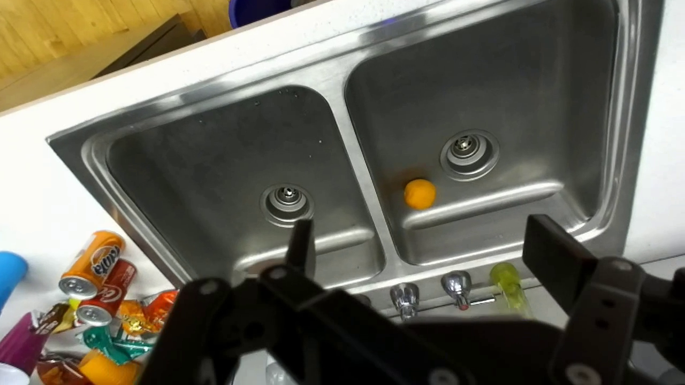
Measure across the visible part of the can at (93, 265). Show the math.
Real span ≈ 5.7 cm
Edges: (77, 254), (108, 275)
Span in pixels = √((108 − 77)² + (275 − 254)²) = 37 px
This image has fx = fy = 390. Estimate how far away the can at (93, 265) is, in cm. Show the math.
Depth = focal length × real span ÷ span in pixels = 390 × 5.7 ÷ 37 = 60.1 cm
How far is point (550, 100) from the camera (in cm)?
67.7
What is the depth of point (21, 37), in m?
1.298
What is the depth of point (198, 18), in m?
1.284
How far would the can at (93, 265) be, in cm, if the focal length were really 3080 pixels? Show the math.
Depth = focal length × real span ÷ span in pixels = 3080 × 5.7 ÷ 37 = 474.5 cm
